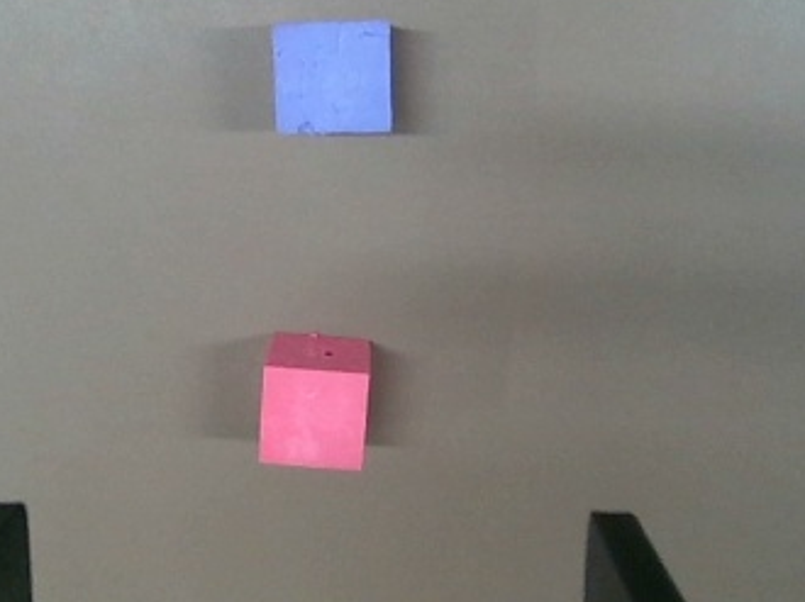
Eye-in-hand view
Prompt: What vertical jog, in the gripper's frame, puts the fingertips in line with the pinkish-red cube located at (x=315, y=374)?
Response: Down: 6.3 centimetres.

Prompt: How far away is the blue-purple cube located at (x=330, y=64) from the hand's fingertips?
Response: 36.1 centimetres.

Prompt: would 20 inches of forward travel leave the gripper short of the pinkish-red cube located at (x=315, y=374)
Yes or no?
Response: No.

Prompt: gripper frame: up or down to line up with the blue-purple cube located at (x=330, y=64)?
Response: Up.

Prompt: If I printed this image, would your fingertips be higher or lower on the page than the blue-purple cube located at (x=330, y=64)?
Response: Lower.

